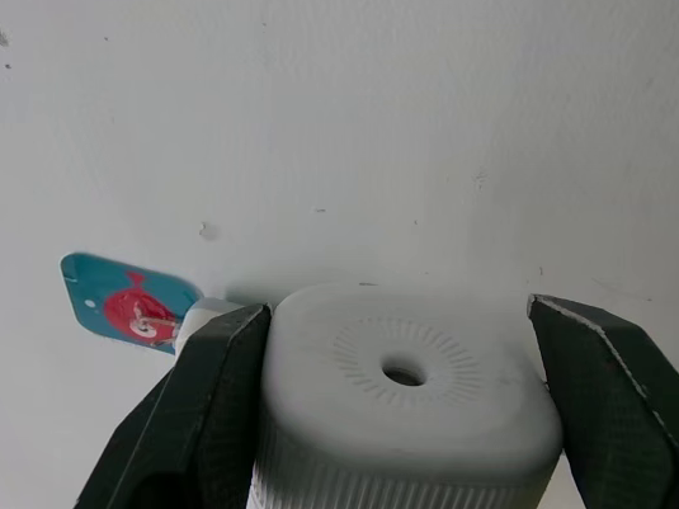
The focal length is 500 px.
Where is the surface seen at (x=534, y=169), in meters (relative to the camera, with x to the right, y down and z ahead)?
(0.063, -0.028, 0.158)

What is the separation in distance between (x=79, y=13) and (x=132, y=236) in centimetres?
8.5

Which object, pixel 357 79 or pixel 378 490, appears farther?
pixel 357 79

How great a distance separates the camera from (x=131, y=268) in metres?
0.218

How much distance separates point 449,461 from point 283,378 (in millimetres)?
29

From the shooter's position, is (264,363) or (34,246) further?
(34,246)

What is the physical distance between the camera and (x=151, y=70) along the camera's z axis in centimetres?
16.6

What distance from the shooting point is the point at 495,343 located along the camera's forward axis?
9.5 centimetres

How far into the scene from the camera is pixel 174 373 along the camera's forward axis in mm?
72

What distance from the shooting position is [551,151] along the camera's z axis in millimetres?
154

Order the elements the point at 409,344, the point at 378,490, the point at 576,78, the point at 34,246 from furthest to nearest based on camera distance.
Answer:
the point at 34,246 → the point at 576,78 → the point at 409,344 → the point at 378,490

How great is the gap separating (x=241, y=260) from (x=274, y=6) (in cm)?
9.7

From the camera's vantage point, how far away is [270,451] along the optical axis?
0.080 meters

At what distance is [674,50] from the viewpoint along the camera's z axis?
133 mm

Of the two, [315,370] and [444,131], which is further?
[444,131]

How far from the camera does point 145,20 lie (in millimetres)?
158

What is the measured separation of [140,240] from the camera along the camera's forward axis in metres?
0.209

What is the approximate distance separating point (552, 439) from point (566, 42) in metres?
0.112

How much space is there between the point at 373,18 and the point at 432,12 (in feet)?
0.056

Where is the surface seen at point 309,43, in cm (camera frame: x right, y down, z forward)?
(-0.9, -6.5, 15.3)

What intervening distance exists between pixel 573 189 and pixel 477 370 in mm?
97

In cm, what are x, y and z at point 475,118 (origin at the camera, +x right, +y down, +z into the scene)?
(4.3, -4.3, 15.4)

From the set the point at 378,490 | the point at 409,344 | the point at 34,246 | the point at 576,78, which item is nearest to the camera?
the point at 378,490
